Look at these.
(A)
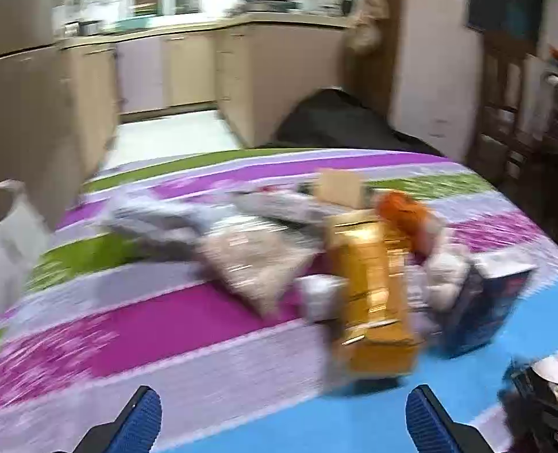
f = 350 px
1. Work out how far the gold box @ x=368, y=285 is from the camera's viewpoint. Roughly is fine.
8 inches
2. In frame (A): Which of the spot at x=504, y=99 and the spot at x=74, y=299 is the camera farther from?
the spot at x=504, y=99
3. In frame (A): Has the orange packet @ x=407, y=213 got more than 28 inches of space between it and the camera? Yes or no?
no
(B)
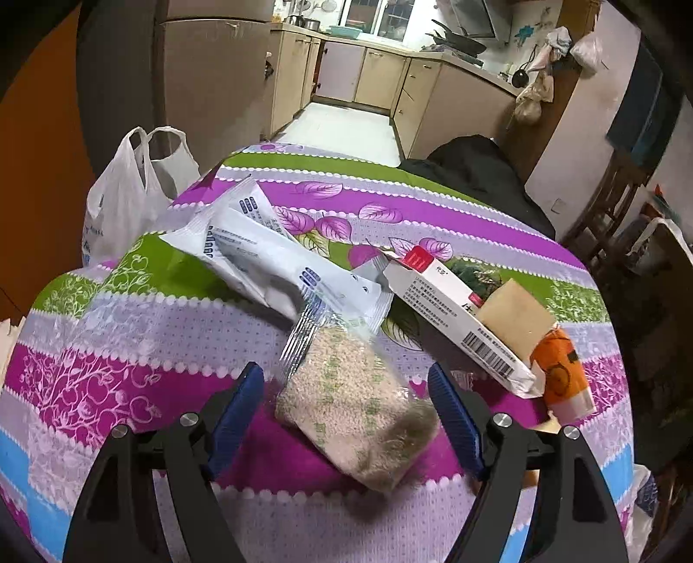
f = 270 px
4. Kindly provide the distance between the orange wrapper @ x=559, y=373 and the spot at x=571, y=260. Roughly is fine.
12 inches
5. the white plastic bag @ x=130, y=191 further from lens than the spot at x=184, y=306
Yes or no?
yes
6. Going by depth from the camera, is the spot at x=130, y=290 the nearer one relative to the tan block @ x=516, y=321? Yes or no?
no
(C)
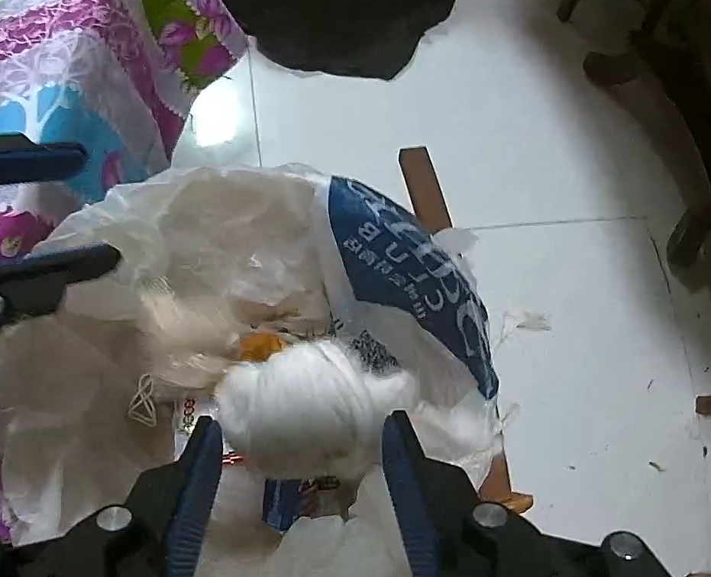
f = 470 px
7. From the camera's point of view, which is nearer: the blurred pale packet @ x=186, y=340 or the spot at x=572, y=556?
the spot at x=572, y=556
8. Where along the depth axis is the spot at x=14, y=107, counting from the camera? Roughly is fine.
9 inches
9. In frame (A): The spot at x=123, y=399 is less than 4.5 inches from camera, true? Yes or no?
no
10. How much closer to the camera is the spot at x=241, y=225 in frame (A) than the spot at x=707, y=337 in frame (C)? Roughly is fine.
20 inches
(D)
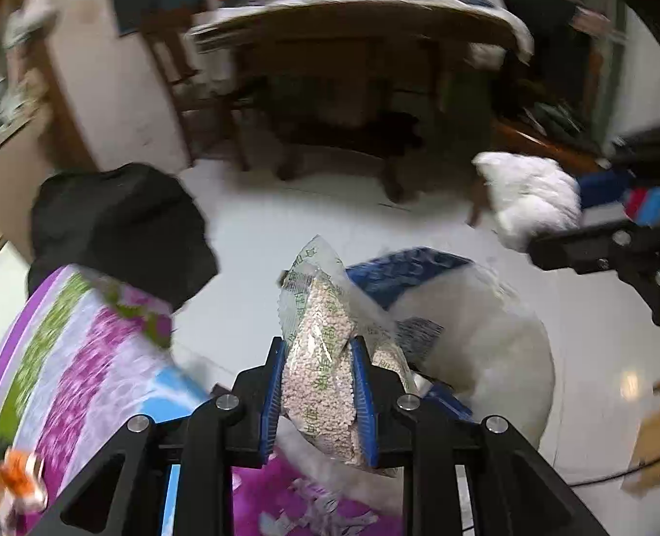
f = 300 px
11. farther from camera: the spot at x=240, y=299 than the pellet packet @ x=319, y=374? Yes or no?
yes
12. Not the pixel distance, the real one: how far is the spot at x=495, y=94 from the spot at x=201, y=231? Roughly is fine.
52 inches
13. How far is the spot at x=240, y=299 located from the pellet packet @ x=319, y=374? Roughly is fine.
33 inches
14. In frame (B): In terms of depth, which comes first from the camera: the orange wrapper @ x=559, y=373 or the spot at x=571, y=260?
the orange wrapper @ x=559, y=373
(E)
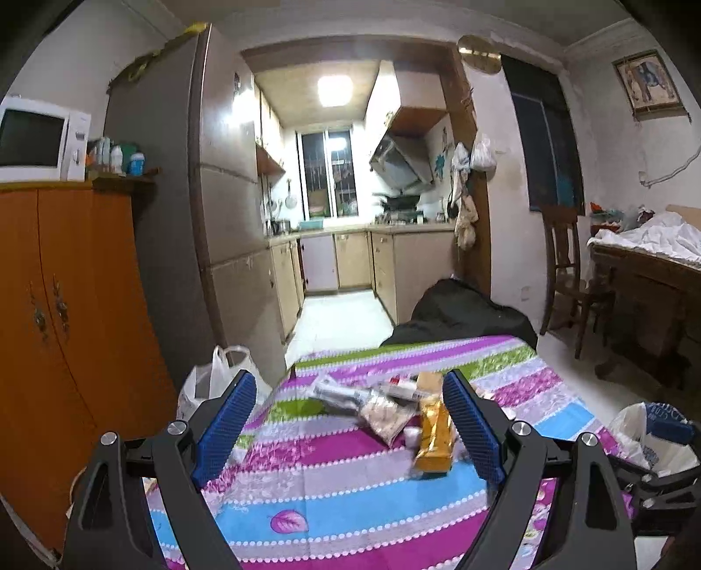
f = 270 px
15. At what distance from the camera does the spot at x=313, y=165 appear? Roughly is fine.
135 inches
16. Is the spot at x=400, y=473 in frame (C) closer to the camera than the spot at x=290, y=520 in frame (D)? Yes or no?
yes
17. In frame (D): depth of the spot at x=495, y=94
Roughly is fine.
36 inches
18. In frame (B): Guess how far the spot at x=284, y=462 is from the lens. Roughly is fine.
5 inches
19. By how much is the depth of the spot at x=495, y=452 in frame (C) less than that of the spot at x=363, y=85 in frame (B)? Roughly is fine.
76 inches
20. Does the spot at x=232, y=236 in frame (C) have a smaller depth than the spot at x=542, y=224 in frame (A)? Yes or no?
yes
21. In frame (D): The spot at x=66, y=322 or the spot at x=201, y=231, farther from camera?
the spot at x=201, y=231
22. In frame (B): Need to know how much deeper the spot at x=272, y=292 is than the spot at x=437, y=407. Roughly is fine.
2 inches
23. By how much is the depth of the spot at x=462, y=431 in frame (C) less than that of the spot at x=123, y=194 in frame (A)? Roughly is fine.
4 inches
